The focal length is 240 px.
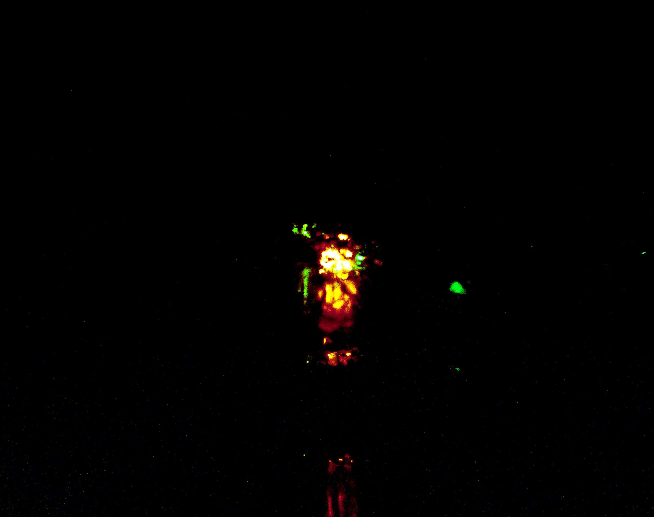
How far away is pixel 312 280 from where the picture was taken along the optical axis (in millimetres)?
16265

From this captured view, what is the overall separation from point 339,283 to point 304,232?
3306 centimetres

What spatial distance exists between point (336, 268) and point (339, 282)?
1.04 metres

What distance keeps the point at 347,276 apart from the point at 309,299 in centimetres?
902

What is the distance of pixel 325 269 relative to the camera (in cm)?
1757

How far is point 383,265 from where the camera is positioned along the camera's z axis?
28395 mm

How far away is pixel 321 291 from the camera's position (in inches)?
430

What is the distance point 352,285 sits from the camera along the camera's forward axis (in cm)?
1354

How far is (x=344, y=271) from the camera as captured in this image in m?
17.6

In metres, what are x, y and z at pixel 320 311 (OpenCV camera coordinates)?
(-0.32, 1.55, 7.09)

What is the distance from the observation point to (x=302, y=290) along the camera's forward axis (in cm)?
1089

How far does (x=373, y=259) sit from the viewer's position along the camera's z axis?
152 feet

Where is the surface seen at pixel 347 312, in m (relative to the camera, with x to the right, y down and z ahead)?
(0.45, 1.53, 6.91)

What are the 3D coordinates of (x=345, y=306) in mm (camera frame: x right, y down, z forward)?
(418, 1521, 7620)

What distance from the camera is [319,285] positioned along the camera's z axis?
42.6 feet

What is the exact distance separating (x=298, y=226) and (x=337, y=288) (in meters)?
29.1
